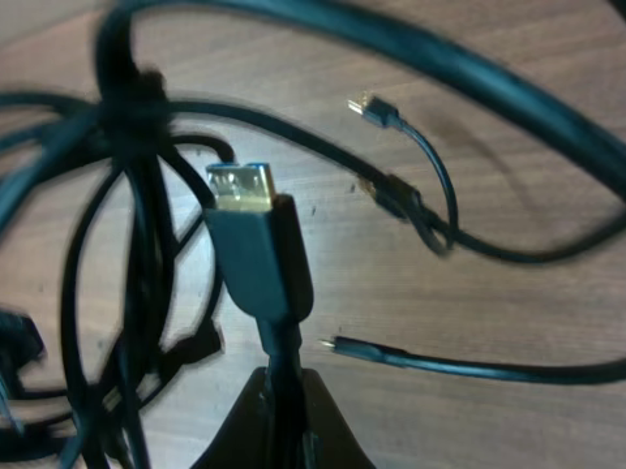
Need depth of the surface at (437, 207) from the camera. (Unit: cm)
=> 31.2 cm.
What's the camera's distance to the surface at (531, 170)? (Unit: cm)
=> 29.1 cm.
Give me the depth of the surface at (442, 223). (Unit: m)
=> 0.308 m.
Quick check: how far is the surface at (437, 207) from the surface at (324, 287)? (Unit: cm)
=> 10.6 cm.
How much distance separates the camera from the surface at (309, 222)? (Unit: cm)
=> 35.1 cm.
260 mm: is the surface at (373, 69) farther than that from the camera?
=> Yes.
